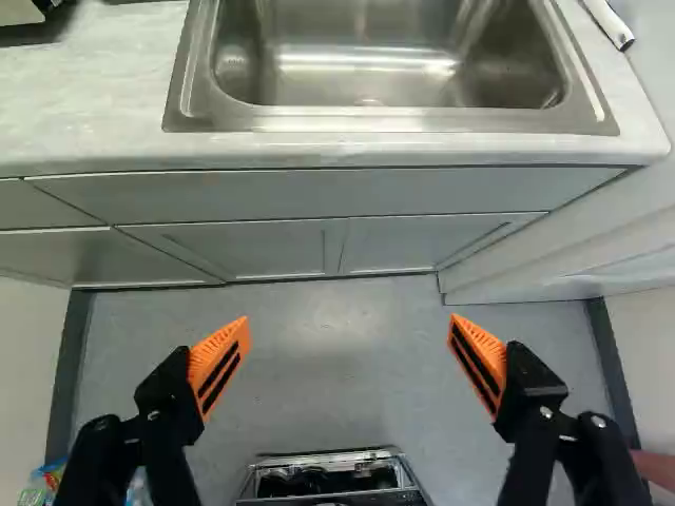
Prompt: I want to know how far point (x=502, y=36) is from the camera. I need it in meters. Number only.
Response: 0.496

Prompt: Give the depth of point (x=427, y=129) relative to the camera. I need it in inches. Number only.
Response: 13.1

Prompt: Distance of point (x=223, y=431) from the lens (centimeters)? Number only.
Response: 94.6

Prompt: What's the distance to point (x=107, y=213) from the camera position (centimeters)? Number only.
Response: 42.5

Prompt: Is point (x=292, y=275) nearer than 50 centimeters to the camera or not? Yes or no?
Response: no

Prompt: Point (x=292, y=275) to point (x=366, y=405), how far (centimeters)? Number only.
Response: 59.8

